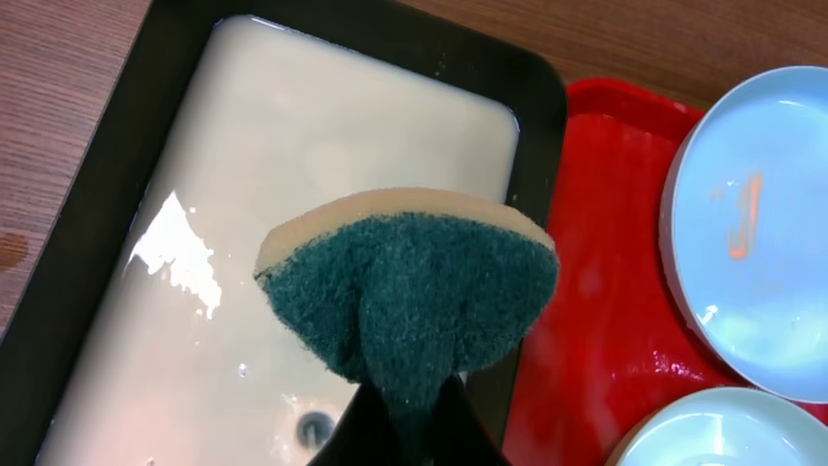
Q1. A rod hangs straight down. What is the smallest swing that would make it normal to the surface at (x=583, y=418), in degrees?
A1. about 2 degrees

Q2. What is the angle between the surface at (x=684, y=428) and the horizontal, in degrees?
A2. about 7 degrees

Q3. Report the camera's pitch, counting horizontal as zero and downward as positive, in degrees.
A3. about 76 degrees

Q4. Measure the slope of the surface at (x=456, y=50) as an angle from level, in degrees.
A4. about 81 degrees

